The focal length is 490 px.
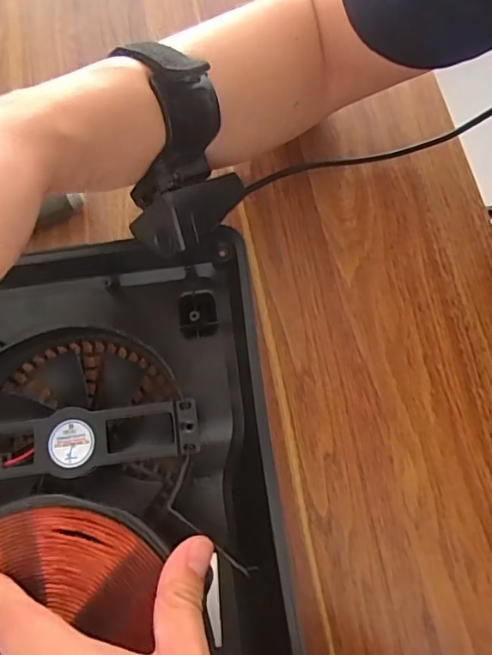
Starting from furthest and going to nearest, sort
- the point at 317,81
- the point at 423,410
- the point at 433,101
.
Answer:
1. the point at 433,101
2. the point at 423,410
3. the point at 317,81

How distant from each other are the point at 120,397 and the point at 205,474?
70mm

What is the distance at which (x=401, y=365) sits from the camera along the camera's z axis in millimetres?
338

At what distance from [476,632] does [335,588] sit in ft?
0.262

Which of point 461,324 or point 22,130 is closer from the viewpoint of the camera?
point 22,130

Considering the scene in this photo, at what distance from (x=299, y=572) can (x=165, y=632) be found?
107mm

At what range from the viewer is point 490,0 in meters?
0.228

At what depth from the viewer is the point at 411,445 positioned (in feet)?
1.065

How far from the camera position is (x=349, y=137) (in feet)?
1.238

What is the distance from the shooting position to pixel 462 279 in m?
0.354

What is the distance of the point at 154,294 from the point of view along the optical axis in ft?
1.050

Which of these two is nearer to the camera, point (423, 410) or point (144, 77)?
point (144, 77)

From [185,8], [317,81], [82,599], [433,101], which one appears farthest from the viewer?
[185,8]

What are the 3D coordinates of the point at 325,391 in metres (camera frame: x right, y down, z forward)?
(0.051, 0.040, 0.331)

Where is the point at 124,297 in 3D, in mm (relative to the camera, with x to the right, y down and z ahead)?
(-81, -21, 319)

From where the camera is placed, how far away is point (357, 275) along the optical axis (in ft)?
1.154

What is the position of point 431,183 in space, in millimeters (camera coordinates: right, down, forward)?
(138, -110, 374)

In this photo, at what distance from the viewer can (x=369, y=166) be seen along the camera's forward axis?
0.370 m

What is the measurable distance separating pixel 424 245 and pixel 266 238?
113 mm

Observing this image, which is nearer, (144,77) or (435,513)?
(144,77)

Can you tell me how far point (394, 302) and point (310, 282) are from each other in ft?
0.193

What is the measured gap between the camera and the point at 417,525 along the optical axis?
1.028 ft

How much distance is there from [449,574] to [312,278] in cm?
19.6
